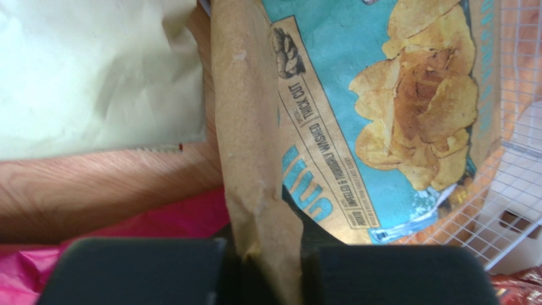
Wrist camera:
end effector lateral offset to the tan-and-teal chips bag at (356, 95)	5 cm right
forward distance from the gripper tips along the tool axis to the tan-and-teal chips bag at (356, 95)	6 cm
